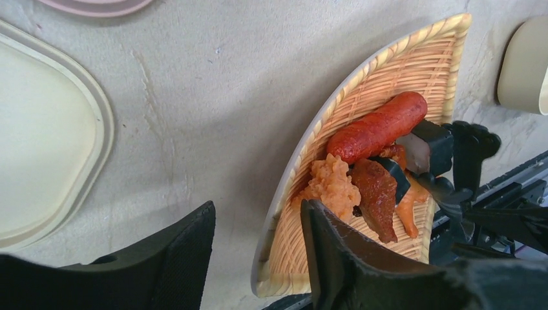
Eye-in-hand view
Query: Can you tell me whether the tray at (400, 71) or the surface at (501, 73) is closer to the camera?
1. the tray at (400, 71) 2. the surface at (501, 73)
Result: 1
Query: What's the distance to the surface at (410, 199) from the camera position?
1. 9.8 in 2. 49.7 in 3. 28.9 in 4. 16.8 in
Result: 1
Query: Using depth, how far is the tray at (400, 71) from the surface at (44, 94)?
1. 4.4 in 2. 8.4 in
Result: 2
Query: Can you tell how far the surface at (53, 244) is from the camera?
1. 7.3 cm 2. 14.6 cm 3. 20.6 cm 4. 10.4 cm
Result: 2
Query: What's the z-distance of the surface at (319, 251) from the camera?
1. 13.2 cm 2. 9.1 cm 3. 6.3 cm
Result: 2
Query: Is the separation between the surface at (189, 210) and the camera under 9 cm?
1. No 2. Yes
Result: 1
